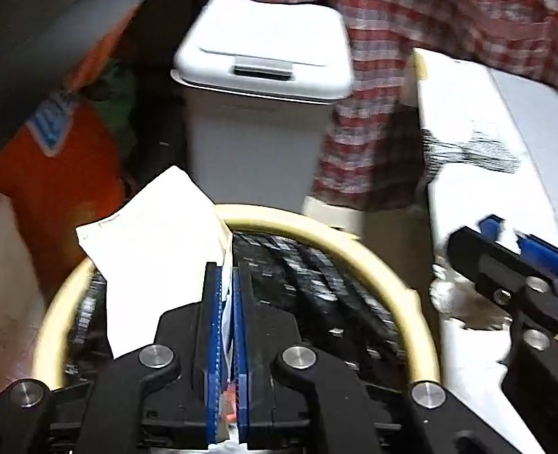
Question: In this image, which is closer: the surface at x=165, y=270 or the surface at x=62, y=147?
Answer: The surface at x=165, y=270

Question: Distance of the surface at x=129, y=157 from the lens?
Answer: 64.1 centimeters

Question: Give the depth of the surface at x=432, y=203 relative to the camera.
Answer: 38.7 centimeters

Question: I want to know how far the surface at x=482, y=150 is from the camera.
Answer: 41.1 centimeters

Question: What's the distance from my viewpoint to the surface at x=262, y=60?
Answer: 40.9 centimeters

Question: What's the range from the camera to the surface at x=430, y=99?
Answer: 46.0 centimeters

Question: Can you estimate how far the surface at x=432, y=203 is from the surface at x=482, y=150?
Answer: 9.5 centimeters

